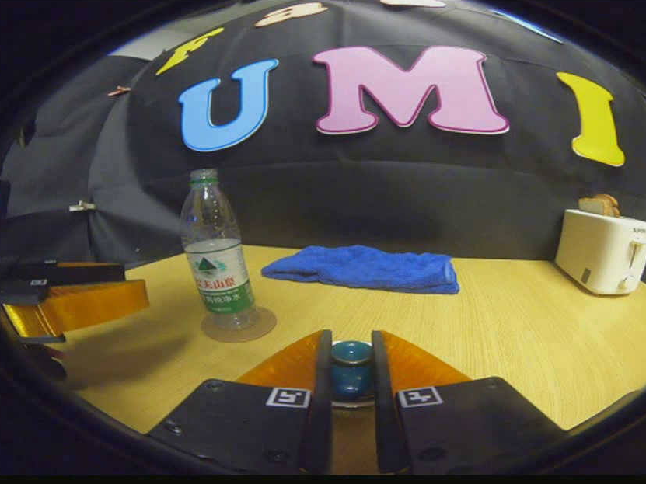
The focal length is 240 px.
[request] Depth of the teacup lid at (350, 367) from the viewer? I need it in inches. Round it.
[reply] 4 inches
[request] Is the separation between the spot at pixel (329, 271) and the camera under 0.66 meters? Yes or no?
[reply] yes
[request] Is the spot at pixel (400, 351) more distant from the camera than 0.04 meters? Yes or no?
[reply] yes
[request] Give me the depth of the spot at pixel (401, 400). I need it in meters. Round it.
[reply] 0.06 meters
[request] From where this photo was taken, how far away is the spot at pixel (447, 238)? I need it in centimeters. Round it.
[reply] 45 centimeters
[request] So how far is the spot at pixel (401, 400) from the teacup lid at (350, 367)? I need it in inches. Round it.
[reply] 2 inches
